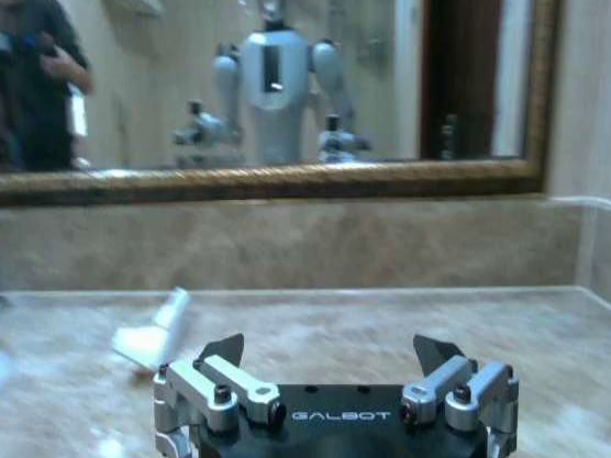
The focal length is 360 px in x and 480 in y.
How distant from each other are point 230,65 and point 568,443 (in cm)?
135.3

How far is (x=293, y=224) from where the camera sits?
649 millimetres

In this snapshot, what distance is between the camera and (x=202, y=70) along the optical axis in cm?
259.9

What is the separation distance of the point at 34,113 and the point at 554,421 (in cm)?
183.6

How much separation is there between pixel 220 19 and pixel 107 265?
2.25 metres

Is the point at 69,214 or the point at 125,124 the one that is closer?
the point at 69,214

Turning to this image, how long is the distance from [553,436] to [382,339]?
21.8cm

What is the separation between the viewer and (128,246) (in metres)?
0.68

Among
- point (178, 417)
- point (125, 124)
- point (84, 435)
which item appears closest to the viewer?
point (178, 417)

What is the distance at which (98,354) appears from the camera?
519 mm

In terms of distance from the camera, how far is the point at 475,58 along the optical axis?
1327mm

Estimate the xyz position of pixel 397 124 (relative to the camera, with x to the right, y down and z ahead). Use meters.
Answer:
(0.489, -0.417, 1.890)

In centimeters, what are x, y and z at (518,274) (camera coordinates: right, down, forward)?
(38.1, 6.1, 62.9)

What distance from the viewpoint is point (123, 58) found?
2471mm

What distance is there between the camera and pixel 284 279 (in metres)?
0.66

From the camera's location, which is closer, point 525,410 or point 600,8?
point 525,410

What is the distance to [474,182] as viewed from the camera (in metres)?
0.61

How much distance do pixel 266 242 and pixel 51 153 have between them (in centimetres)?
137.3

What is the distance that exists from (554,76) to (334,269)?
43.4cm

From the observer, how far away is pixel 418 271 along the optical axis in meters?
0.64

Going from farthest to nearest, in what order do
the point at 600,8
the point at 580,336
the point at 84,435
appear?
the point at 600,8 > the point at 580,336 > the point at 84,435

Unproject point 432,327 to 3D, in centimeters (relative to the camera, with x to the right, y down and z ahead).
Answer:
(19.3, 11.3, 53.9)

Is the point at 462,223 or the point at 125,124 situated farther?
the point at 125,124
